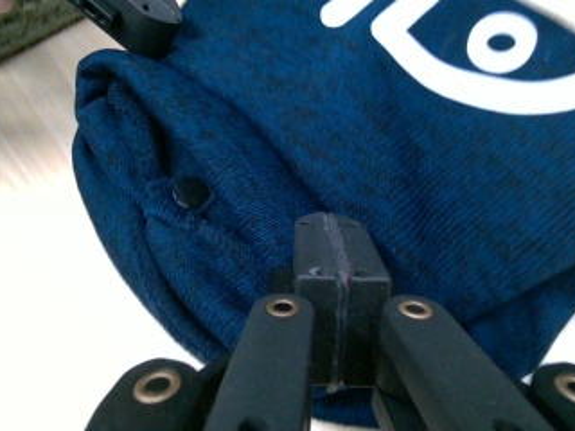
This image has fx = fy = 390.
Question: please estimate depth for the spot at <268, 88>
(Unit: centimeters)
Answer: Close to 14.5 cm.

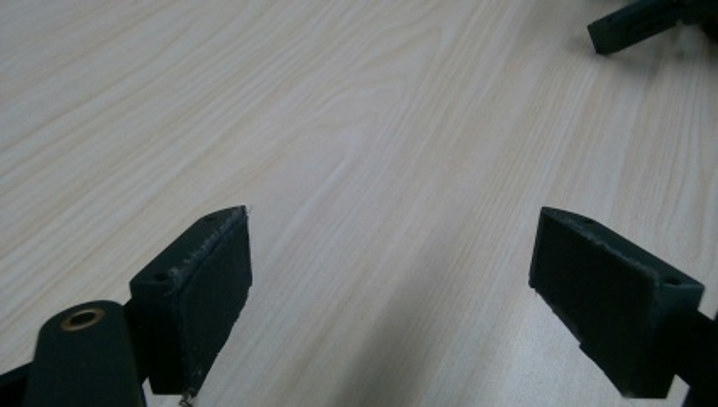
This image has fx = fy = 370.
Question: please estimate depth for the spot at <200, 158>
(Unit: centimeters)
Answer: Close to 18.2 cm.

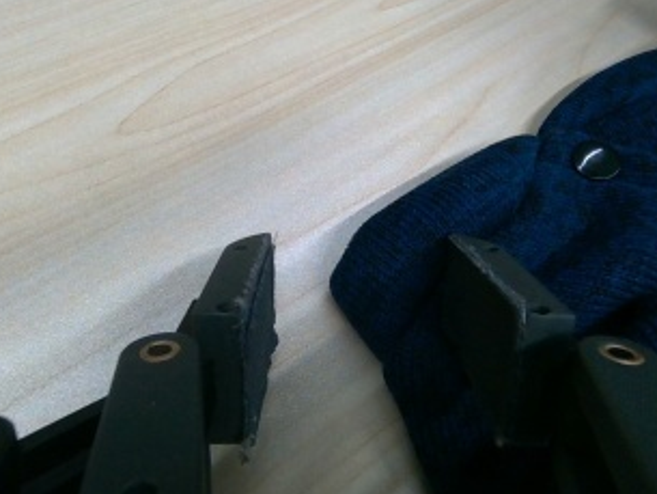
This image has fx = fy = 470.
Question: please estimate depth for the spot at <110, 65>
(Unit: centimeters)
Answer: Close to 13.5 cm.

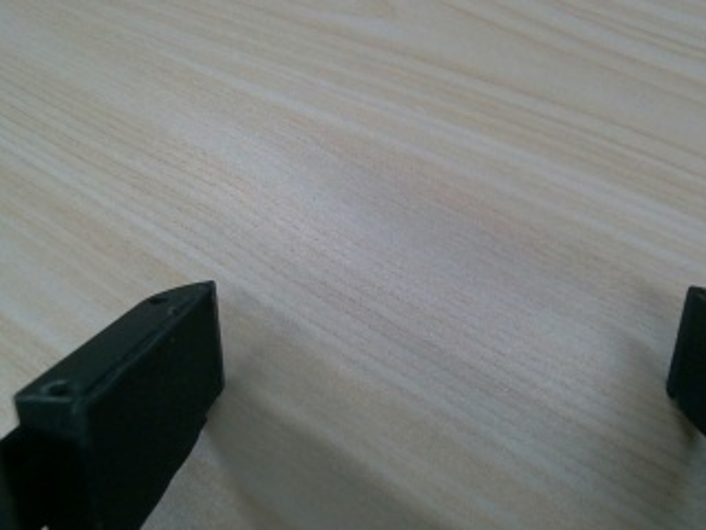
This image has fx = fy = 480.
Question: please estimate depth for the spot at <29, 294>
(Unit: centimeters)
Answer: Close to 11.8 cm.

